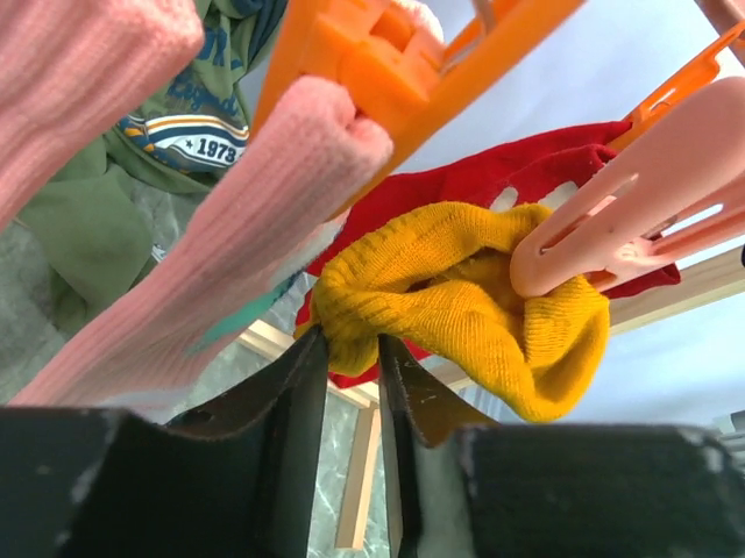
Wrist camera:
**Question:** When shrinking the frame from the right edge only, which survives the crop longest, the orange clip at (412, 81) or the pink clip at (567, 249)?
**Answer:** the orange clip

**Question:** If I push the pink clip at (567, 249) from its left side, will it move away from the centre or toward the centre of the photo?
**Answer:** away from the centre

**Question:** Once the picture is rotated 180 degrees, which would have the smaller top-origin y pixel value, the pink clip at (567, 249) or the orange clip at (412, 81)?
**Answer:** the pink clip

